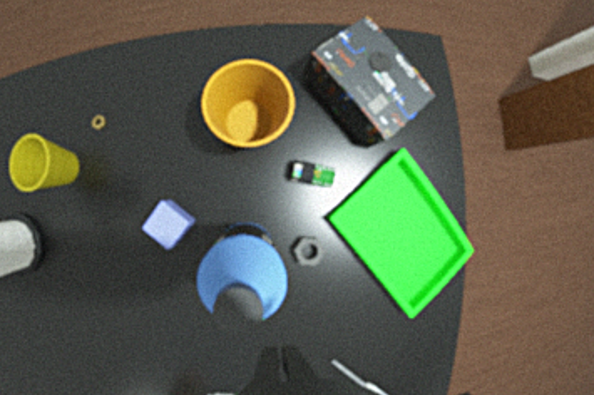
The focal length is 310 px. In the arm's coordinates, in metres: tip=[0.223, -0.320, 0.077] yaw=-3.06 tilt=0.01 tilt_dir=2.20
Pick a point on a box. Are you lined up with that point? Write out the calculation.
Box: at (365, 86)
Where the gripper would land: (271, 304)
Error right in the picture ≈ 0.115 m
Error up in the picture ≈ 0.195 m
Picture right, in the arm's axes = (cos(yaw), sin(yaw)) = (cos(-3.06), sin(-3.06)) = (-0.997, -0.082)
Picture up, in the arm's axes = (-sin(yaw), cos(yaw)) = (0.082, -0.997)
Move = error right × picture right + error up × picture up = 0.115 × (-0.997, -0.082) + 0.195 × (0.082, -0.997) = (-0.099, -0.204) m
Target = tip + move = (0.223, -0.320) + (-0.099, -0.204) = (0.124, -0.524) m
Length of the move = √((-0.099)² + (-0.204)²) = 0.227 m
Lined up (within 0.02 m)? 0.227 ≥ 0.02, so no
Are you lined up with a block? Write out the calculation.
Block: at (168, 223)
Where the gripper would land: (271, 304)
Error right in the picture ≈ -0.107 m
Error up in the picture ≈ 0.050 m
Picture right, in the arm's axes = (cos(yaw), sin(yaw)) = (cos(-3.06), sin(-3.06)) = (-0.997, -0.082)
Picture up, in the arm's axes = (-sin(yaw), cos(yaw)) = (0.082, -0.997)
Move = error right × picture right + error up × picture up = -0.107 × (-0.997, -0.082) + 0.050 × (0.082, -0.997) = (0.111, -0.041) m
Target = tip + move = (0.223, -0.320) + (0.111, -0.041) = (0.334, -0.361) m
Length of the move = √(0.111² + (-0.041)²) = 0.118 m
Lined up (within 0.02 m)? 0.118 ≥ 0.02, so no
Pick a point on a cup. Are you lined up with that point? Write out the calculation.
Cup: at (248, 102)
Where the gripper would land: (271, 304)
Error right in the picture ≈ -0.014 m
Error up in the picture ≈ 0.193 m
Picture right, in the arm's axes = (cos(yaw), sin(yaw)) = (cos(-3.06), sin(-3.06)) = (-0.997, -0.082)
Picture up, in the arm's axes = (-sin(yaw), cos(yaw)) = (0.082, -0.997)
Move = error right × picture right + error up × picture up = -0.014 × (-0.997, -0.082) + 0.193 × (0.082, -0.997) = (0.030, -0.191) m
Target = tip + move = (0.223, -0.320) + (0.030, -0.191) = (0.253, -0.511) m
Length of the move = √(0.030² + (-0.191)²) = 0.193 m
Lined up (within 0.02 m)? 0.193 ≥ 0.02, so no
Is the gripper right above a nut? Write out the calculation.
Nut: at (317, 251)
Where the gripper would land: (271, 304)
Error right in the picture ≈ 0.065 m
Error up in the picture ≈ 0.008 m
Picture right, in the arm's axes = (cos(yaw), sin(yaw)) = (cos(-3.06), sin(-3.06)) = (-0.997, -0.082)
Picture up, in the arm's axes = (-sin(yaw), cos(yaw)) = (0.082, -0.997)
Move = error right × picture right + error up × picture up = 0.065 × (-0.997, -0.082) + 0.008 × (0.082, -0.997) = (-0.064, -0.013) m
Target = tip + move = (0.223, -0.320) + (-0.064, -0.013) = (0.159, -0.333) m
Length of the move = √((-0.064)² + (-0.013)²) = 0.065 m
Lined up (within 0.02 m)? 0.065 ≥ 0.02, so no
